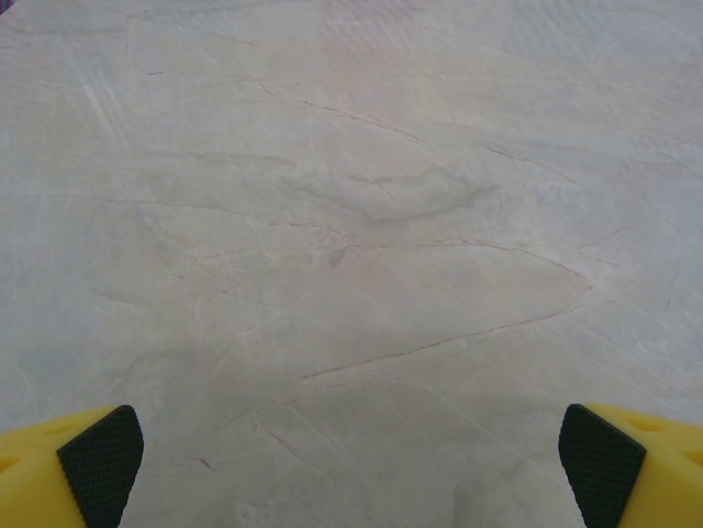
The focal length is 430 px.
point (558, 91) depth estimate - 25cm
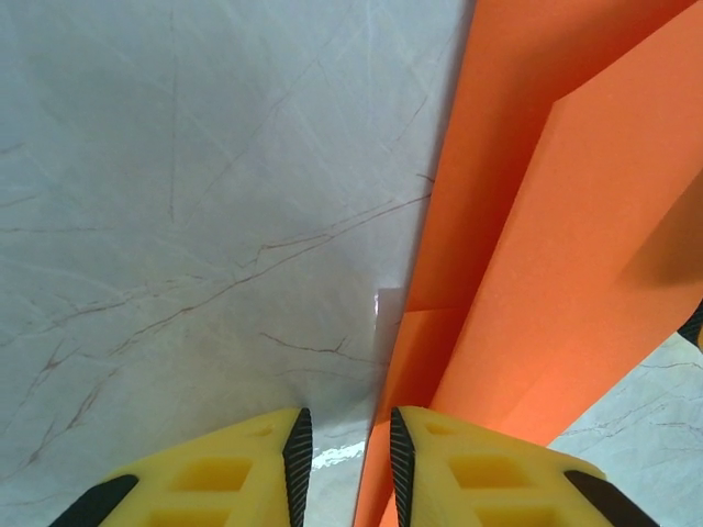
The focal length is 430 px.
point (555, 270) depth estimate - 10cm
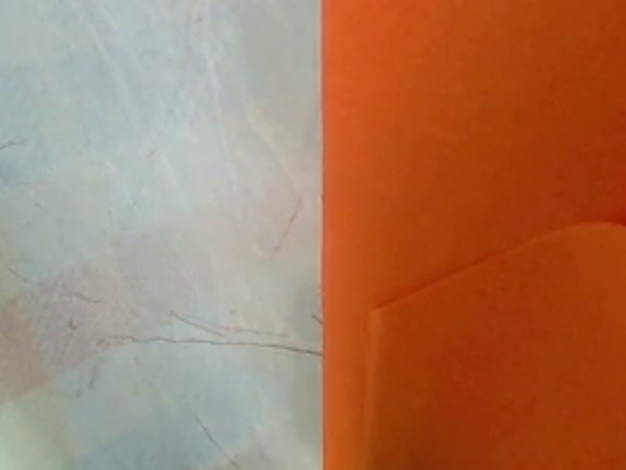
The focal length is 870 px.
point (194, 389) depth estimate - 12cm
